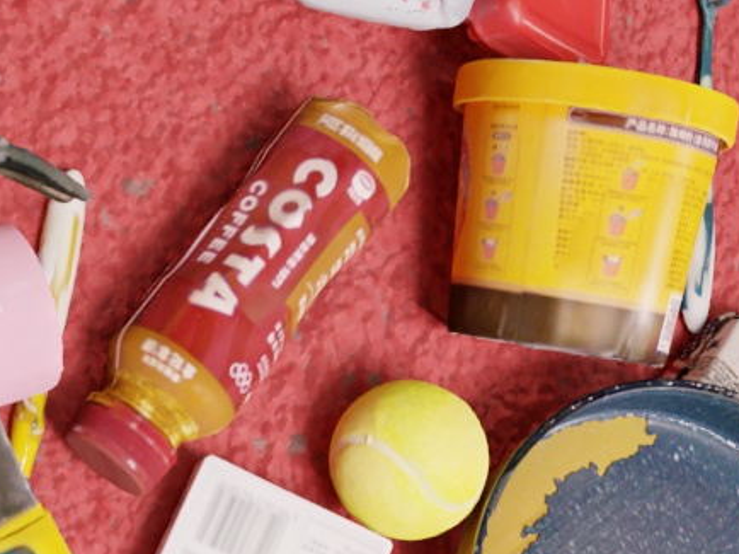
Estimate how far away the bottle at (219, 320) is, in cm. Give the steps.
Opposite edges: (373, 116), (100, 475)
Actual span ≈ 17.8 cm
Span in the image = √((373 − 100)² + (475 − 116)²) = 451 px
Focal length ≈ 1560 px
Distance = focal length × actual span ÷ span in the image = 1560 × 17.8 ÷ 451 = 61.6 cm
